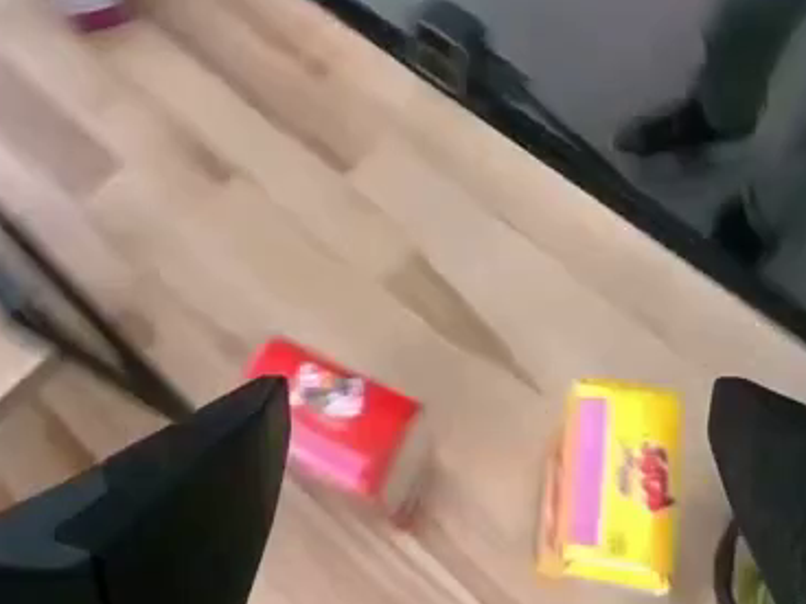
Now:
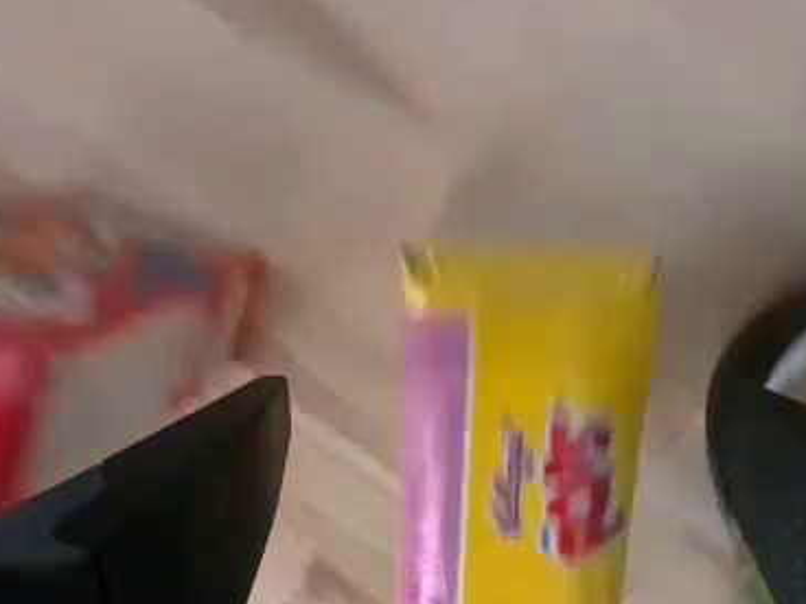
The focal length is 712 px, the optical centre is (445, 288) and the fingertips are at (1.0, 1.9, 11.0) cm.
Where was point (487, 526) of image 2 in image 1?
[614, 490]
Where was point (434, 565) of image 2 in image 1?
[585, 510]
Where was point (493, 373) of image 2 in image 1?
[616, 422]
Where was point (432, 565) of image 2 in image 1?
[584, 510]
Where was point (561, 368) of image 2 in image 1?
[645, 423]
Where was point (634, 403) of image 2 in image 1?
[676, 449]
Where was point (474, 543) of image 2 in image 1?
[608, 497]
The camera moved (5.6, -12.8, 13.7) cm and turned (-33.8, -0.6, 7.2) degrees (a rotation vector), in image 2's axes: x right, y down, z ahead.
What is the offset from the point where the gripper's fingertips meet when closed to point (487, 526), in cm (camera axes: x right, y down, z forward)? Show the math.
Match in image 1: (614, 490)
Lens distortion: small
Corrected for the turn = (614, 490) rotated by (33.8, 0.6, -7.2) degrees = (623, 34)
Disparity in y = 34 − 526 = -492 px
Pixels from centre = 34 − 288 = -254 px
Depth = (focal length × move down − pixels from centre × move ahead) / disparity = (712 × (-12.8) − (-254) × 13.7) / (-492) = (-9113.6 − (-3479.8)) / (-492) = -5633.8 / (-492) = 11.5 cm
Right of the camera = (x − centre x) × depth / focal length = (487 − 445) × 11.5 / 712 = 0.7 cm
Down from the camera = (y − centre y) × depth / focal length = (526 − 288) × 11.5 / 712 = 3.8 cm
From the fingertips = (right, down, depth) − fingertips = (0.7, 3.8, 11.5) − (1.0, 1.9, 11.0) = (-0.3, 1.9, 0.5) cm
If I closed now, would that point be between the fingertips? no
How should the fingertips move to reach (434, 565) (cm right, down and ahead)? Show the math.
Match in image 1: (585, 510)
Lens distortion: small
Corrected for the turn = (585, 510) rotated by (33.8, 0.6, -7.2) degrees = (593, 58)
Disparity in y = 58 − 565 = -507 px
Pixels from centre = 58 − 288 = -230 px
Depth = (focal length × move down − pixels from centre × move ahead) / disparity = (712 × (-12.8) − (-230) × 13.7) / (-507) = (-9113.6 − (-3151)) / (-507) = -5962.6 / (-507) = 11.8 cm
Right of the camera = (x − centre x) × depth / focal length = (434 − 445) × 11.8 / 712 = -0.2 cm
Down from the camera = (y − centre y) × depth / focal length = (565 − 288) × 11.8 / 712 = 4.6 cm
From the fingertips = (right, down, depth) − fingertips = (-0.2, 4.6, 11.8) − (1.0, 1.9, 11.0) = (-1.2, 2.7, 0.8) cm
If I closed now, would that point be between the fingertips? no
